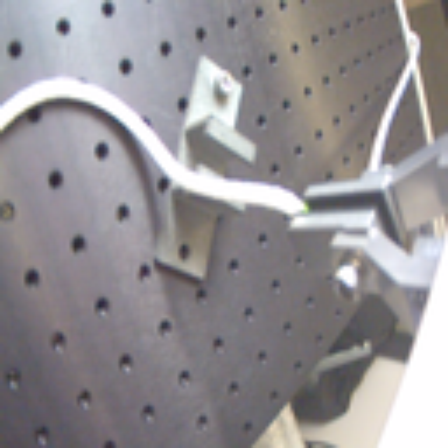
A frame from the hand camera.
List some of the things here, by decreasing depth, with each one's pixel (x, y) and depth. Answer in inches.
- metal bracket: [330, 362], 48.4 in
- metal bracket: [208, 141], 6.9 in

